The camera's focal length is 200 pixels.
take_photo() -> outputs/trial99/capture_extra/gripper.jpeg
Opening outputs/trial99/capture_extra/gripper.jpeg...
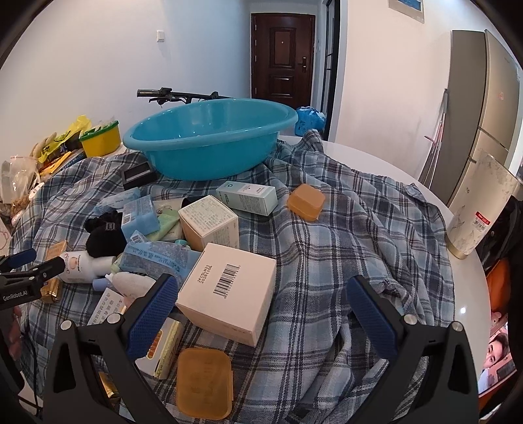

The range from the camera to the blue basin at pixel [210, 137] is 231 millimeters.
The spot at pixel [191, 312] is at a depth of 121 millimeters.
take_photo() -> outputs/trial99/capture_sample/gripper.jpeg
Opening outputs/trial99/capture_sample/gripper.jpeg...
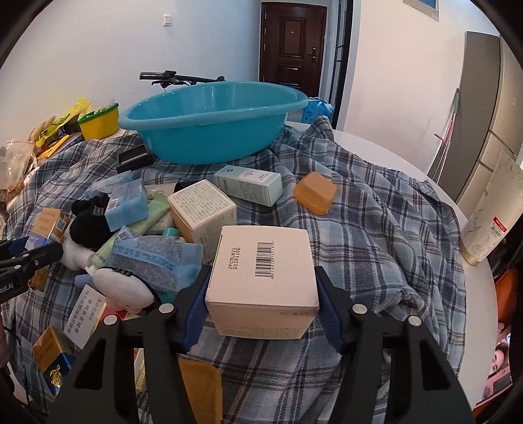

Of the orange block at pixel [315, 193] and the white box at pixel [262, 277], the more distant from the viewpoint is the orange block.
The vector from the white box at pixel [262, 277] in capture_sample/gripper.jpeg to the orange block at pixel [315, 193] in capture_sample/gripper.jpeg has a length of 121 millimeters.
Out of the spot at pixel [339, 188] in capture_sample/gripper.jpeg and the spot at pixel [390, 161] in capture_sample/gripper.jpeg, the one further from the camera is the spot at pixel [390, 161] in capture_sample/gripper.jpeg.
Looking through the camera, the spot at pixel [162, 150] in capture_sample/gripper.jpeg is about 269 millimeters away.
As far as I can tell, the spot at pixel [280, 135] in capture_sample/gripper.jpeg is 358 millimeters from the camera.
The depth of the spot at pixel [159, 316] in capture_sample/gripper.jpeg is 67 millimeters.
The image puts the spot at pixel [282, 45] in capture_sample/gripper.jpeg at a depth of 2738 millimeters.
